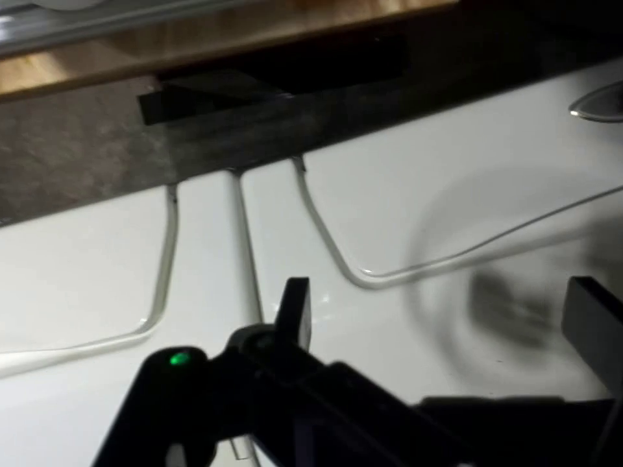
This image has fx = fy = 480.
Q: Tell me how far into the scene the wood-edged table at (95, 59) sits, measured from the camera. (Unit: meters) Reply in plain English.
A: About 0.397 meters from the camera.
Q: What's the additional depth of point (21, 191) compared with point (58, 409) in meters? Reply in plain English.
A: Looks like 0.687 meters.
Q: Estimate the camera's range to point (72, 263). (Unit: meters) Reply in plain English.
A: 0.430 meters or so.
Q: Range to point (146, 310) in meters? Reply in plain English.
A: About 0.414 meters.
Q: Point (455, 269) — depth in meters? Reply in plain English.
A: I'd say 0.371 meters.
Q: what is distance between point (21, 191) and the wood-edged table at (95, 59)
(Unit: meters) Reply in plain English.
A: My estimate is 0.879 meters.
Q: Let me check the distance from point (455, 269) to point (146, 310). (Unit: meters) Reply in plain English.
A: Looks like 0.259 meters.
